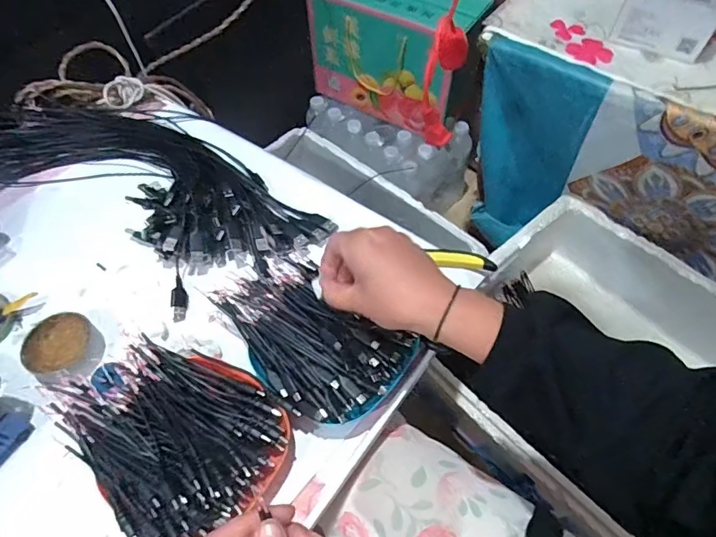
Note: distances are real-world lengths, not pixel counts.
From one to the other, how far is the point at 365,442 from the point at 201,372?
0.156 m

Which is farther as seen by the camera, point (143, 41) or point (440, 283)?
point (143, 41)

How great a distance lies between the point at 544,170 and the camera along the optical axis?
82.3cm

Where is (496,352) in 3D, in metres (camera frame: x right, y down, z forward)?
(0.101, 0.061, 0.346)

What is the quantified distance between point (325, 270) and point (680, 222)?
62.4 centimetres

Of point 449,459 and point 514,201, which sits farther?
point 514,201

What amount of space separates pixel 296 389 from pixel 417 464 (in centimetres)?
13.7

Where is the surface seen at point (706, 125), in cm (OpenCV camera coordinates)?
(44.3, -18.2, 60.3)

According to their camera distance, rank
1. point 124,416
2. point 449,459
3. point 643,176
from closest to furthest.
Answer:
point 124,416 → point 449,459 → point 643,176

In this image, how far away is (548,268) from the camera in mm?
927

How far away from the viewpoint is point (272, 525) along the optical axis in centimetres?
25.5

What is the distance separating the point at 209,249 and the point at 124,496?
9.91 inches

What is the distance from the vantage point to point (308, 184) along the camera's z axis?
1.927 feet

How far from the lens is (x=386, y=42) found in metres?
0.901

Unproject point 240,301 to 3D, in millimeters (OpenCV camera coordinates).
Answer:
(-109, 31, 441)

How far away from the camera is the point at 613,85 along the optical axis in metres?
0.638

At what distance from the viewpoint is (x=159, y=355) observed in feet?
1.388

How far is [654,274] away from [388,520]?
626 millimetres

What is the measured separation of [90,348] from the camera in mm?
459

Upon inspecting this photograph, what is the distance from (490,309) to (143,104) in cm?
56.5

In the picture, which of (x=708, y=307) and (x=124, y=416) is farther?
(x=708, y=307)

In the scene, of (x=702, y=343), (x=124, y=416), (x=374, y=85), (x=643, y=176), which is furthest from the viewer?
(x=374, y=85)

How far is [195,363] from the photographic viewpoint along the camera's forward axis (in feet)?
1.397
